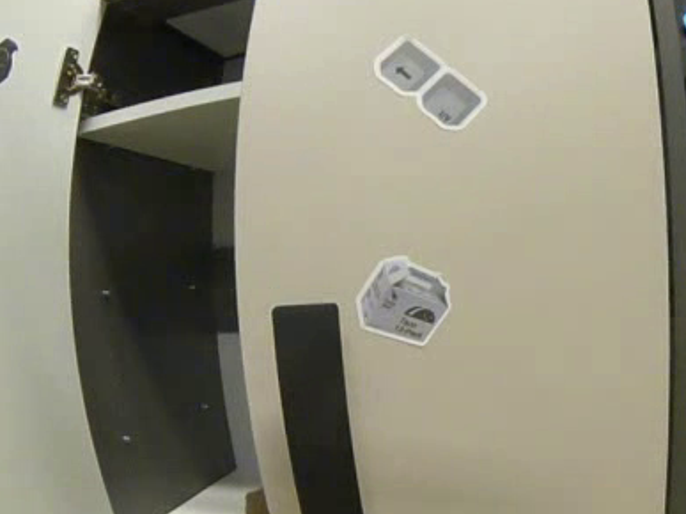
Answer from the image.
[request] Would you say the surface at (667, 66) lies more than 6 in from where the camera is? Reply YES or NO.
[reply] YES.
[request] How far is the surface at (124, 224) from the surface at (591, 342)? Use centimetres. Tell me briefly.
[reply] The distance separating the surface at (124, 224) and the surface at (591, 342) is roughly 47.4 cm.
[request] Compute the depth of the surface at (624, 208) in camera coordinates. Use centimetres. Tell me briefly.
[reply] From the viewpoint of this photo, the surface at (624, 208) is 31.8 cm away.
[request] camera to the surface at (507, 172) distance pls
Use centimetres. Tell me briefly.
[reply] From where the picture was taken, the surface at (507, 172) is about 32.7 cm away.
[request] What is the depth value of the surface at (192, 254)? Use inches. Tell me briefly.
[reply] The surface at (192, 254) lies at roughly 27.5 in from the camera.
